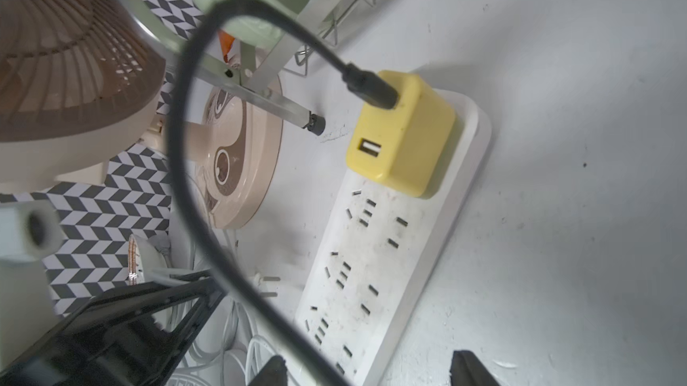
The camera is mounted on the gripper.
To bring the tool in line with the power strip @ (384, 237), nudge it right.
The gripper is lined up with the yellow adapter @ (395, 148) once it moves 16 millimeters to the right and 61 millimeters up.
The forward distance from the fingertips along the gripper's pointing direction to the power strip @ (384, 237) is 65 millimeters.
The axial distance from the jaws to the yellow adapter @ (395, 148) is 37 millimeters.
